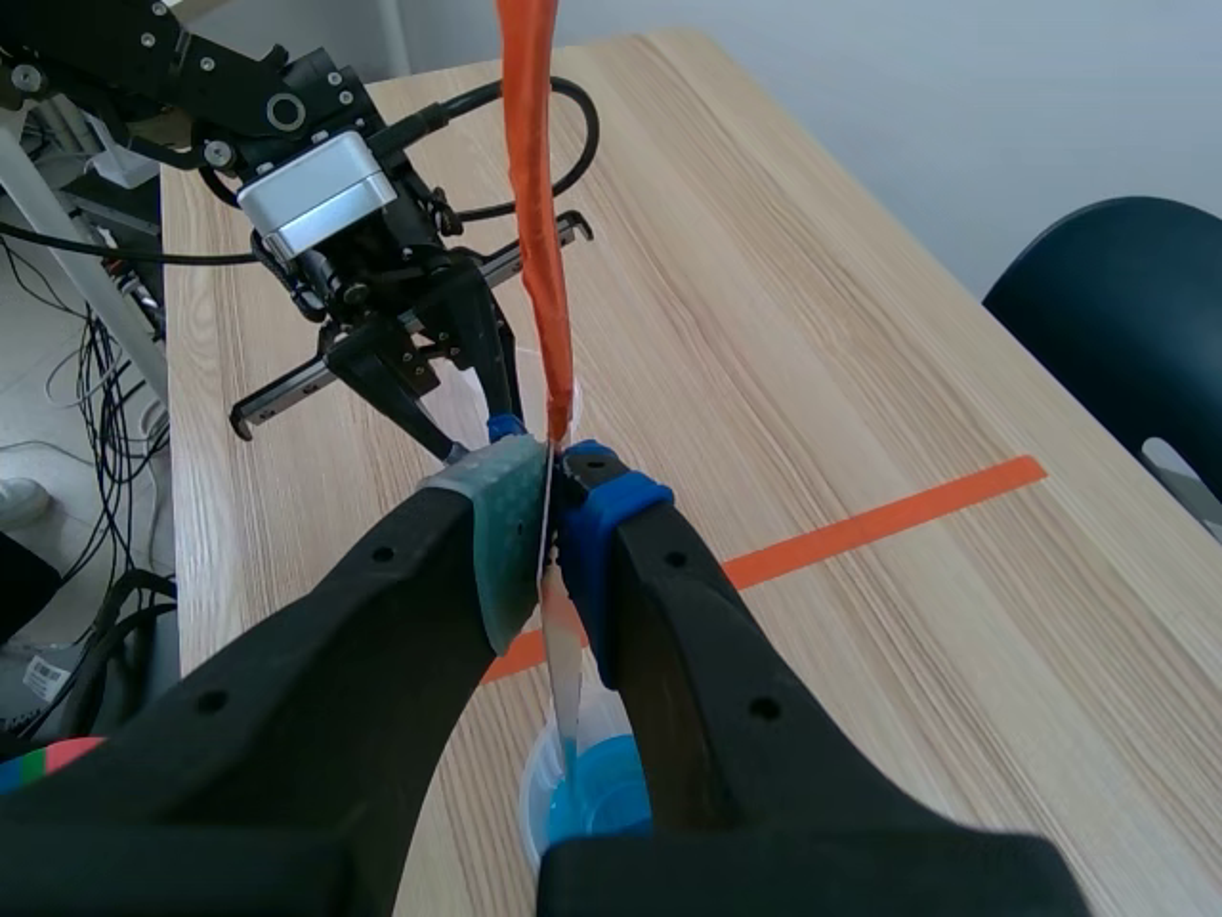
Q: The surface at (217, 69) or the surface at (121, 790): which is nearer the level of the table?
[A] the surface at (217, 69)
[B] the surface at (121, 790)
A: [A]
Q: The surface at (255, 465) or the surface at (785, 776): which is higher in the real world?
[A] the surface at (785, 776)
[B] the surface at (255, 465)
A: [A]
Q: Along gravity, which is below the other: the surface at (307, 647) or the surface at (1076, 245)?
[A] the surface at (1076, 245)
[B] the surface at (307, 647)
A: [A]
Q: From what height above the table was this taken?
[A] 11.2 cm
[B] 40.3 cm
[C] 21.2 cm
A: [B]
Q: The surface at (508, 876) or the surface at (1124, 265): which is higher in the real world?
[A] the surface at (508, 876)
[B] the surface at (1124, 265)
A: [B]
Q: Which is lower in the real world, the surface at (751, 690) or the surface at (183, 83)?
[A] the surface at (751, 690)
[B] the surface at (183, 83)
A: [B]
